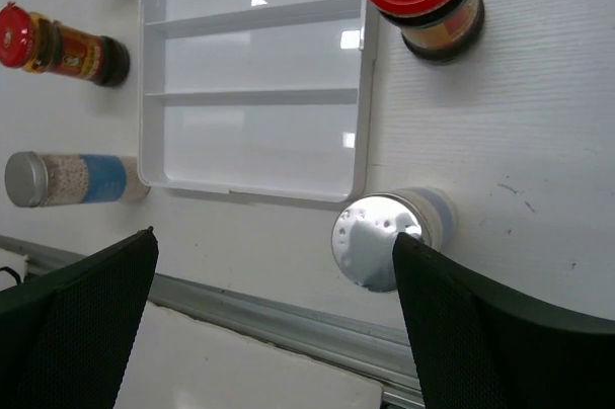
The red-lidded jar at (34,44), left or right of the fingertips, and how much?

left by 270 mm

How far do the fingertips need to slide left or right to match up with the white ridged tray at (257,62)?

left by 32 mm

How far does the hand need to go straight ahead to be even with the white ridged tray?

around 299 mm

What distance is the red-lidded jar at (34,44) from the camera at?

around 419 mm

